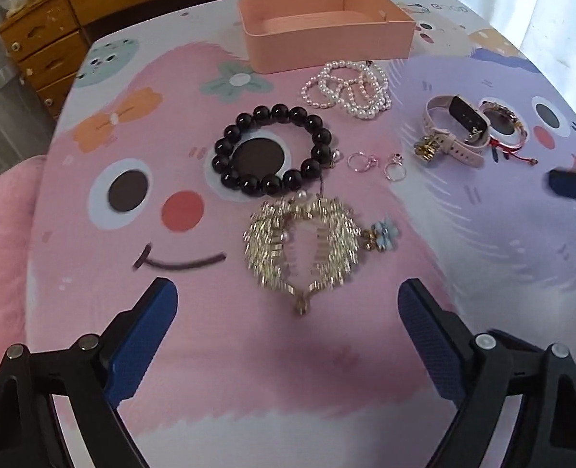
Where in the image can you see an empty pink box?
(325, 26)

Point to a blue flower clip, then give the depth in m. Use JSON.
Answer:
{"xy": [386, 233], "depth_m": 0.194}

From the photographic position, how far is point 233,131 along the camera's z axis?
0.223 m

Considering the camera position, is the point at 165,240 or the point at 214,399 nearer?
the point at 214,399

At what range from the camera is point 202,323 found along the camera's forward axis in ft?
0.587

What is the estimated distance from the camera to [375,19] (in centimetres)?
29.5

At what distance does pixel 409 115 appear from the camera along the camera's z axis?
0.238m

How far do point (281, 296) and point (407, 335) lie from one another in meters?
0.084

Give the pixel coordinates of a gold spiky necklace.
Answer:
[304, 245]

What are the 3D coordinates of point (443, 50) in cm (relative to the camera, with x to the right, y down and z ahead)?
(19.9, -22.4, 28.2)

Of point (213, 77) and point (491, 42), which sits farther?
point (491, 42)

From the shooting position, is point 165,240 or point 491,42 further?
point 491,42

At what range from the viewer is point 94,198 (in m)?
0.220

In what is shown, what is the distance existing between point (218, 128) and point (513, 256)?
26.7 centimetres

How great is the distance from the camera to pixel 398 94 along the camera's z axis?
0.816 ft

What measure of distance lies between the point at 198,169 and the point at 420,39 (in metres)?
0.317

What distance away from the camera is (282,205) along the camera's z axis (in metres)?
0.207

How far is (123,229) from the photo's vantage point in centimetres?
20.7

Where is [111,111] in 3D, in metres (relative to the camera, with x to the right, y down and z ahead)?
(-0.196, -0.128, 0.263)

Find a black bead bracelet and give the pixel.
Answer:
(272, 151)

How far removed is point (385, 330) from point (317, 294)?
49 millimetres
